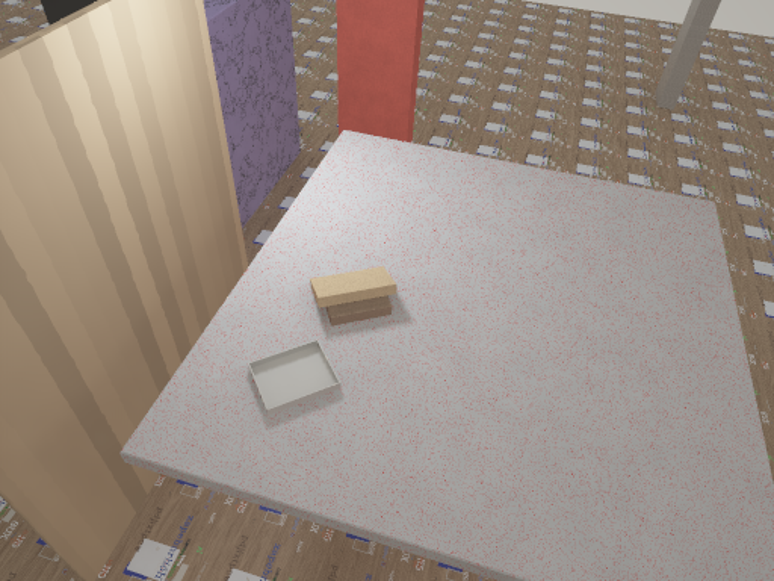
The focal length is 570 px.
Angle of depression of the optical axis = 45 deg
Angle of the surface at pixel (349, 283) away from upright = 71 deg
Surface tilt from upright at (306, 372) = 90 deg
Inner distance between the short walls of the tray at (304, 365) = 11 cm
